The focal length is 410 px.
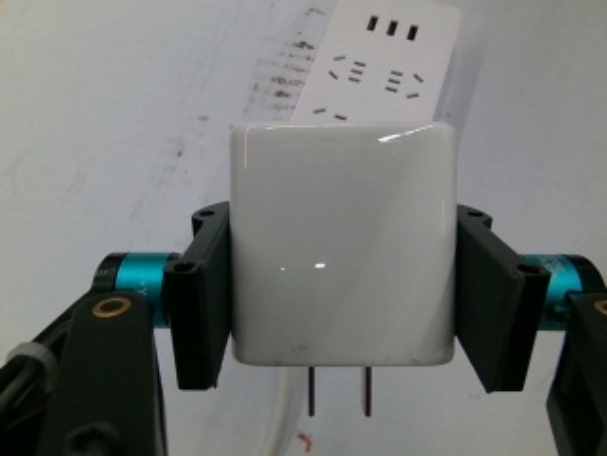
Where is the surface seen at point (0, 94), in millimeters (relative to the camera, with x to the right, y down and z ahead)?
(-240, -106, 322)

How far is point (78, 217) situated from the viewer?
0.289 meters

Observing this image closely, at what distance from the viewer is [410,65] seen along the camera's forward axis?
0.273 meters

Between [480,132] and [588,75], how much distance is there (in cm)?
9.2

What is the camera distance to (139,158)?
298 mm

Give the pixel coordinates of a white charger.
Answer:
(340, 244)

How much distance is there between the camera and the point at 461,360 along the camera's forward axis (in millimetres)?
248

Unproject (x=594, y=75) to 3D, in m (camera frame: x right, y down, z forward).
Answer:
(0.209, -0.110, 0.295)

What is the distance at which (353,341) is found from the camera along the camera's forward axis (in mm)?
86

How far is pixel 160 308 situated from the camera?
0.082 m

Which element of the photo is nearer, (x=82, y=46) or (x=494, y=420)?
(x=494, y=420)

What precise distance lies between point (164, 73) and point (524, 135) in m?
0.269

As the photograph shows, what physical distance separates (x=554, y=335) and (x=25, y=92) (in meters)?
0.416

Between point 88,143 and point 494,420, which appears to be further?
point 88,143

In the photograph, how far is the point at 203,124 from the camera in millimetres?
303

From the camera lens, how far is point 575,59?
0.300m

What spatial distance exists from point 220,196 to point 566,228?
0.229m

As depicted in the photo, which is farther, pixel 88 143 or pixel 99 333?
pixel 88 143
